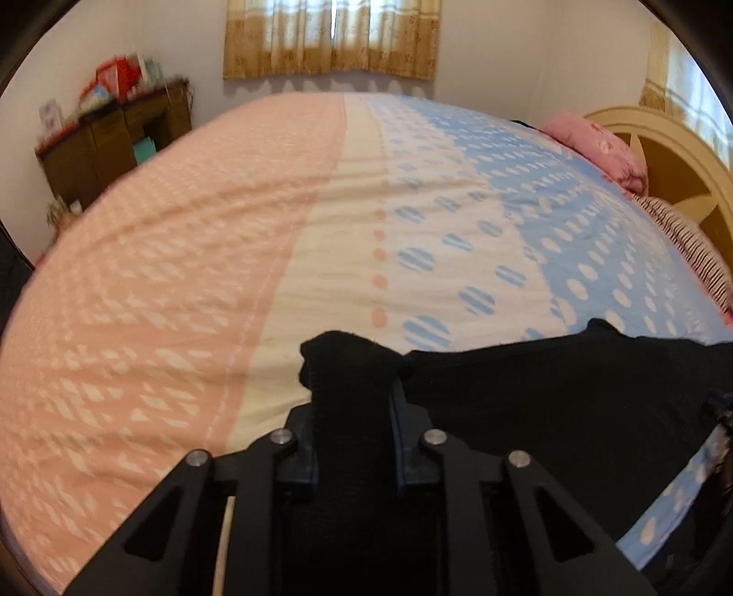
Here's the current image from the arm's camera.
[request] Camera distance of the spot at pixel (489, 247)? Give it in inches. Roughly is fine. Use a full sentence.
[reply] In camera coordinates, the spot at pixel (489, 247) has a depth of 9 inches.
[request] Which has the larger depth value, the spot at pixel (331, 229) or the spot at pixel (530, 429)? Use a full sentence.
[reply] Comparing the spot at pixel (331, 229) with the spot at pixel (530, 429), the object at greater depth is the spot at pixel (331, 229).
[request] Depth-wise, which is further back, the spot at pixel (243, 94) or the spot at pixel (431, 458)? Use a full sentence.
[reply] Depth comparison of the spot at pixel (243, 94) and the spot at pixel (431, 458): the farther is the spot at pixel (243, 94).
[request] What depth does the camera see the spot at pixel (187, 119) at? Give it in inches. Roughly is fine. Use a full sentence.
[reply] From where the picture was taken, the spot at pixel (187, 119) is about 59 inches away.
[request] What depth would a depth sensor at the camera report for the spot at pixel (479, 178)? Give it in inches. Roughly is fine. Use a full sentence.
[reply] The distance between the lens and the spot at pixel (479, 178) is 14 inches.
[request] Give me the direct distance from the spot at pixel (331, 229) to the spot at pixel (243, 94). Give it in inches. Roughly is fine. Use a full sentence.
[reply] The real-world distance between the spot at pixel (331, 229) and the spot at pixel (243, 94) is approximately 88 inches.
